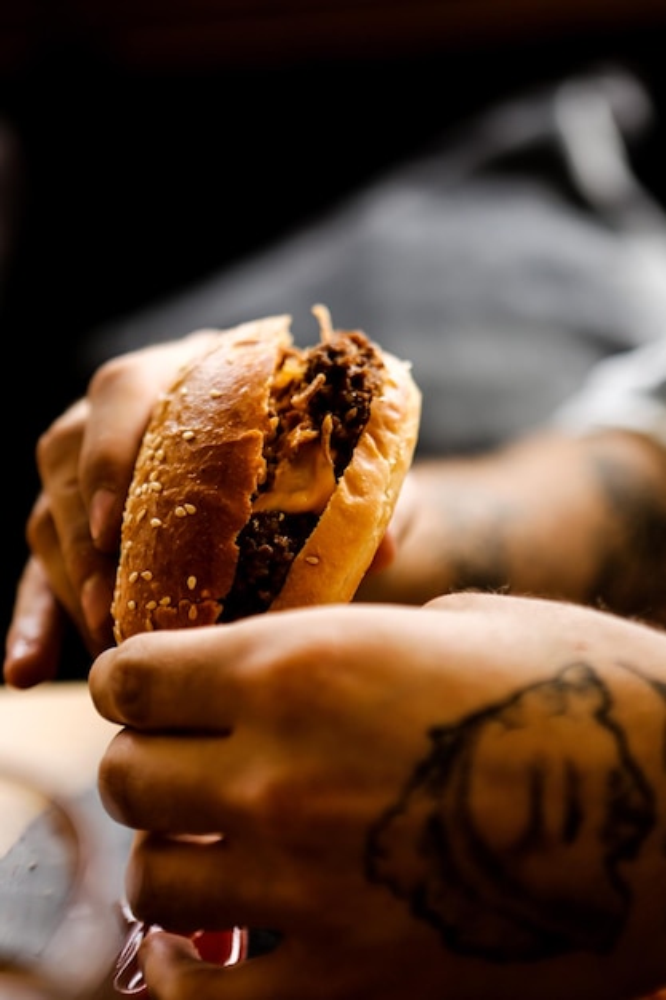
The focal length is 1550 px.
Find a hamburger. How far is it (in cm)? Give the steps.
Location: (265, 476)
Edges: (118, 639), (380, 349)
Apparent size = sqrt((380 - 118)**2 + (639 - 349)**2) = 391 px
Actual size ~ 10.3 cm
Depth = focal length * actual size / apparent size = 1550 * 10.3 / 391 = 40.8 cm
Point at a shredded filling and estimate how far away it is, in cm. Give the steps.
Location: (293, 435)
Edges: (232, 620), (350, 333)
Apparent size = sqrt((350 - 232)**2 + (620 - 333)**2) = 310 px
Actual size ~ 8.3 cm
Depth = focal length * actual size / apparent size = 1550 * 8.3 / 310 = 41.5 cm
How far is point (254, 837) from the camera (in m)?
0.341
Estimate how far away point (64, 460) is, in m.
0.490
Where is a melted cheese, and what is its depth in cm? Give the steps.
Location: (301, 483)
Edges: (254, 510), (329, 456)
Apparent size = sqrt((329 - 254)**2 + (510 - 456)**2) = 92 px
Actual size ~ 2.4 cm
Depth = focal length * actual size / apparent size = 1550 * 2.4 / 92 = 40.4 cm
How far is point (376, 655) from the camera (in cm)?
33.9
